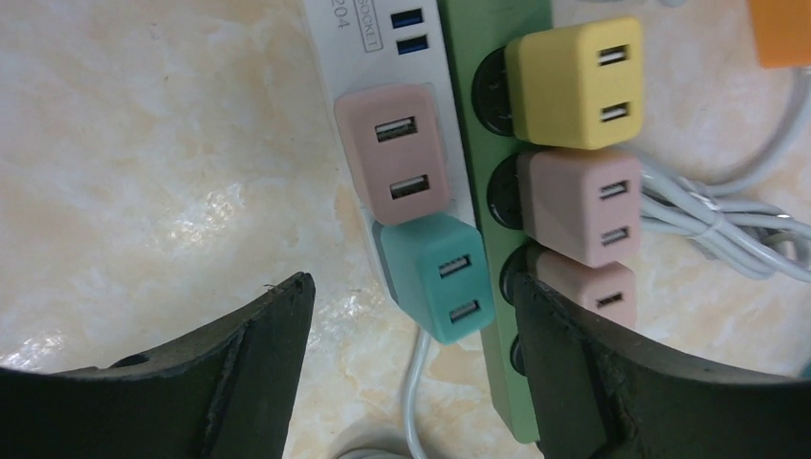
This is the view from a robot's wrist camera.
The lateral shift required before the jaws line up with the teal plug is 0.6 cm to the right.
Along where the gripper points, the separation between its tips and the dark green socket strip is 8.8 cm.
The depth of the teal plug is 13.4 cm.
Measured against the claw, the dark green socket strip lies right.
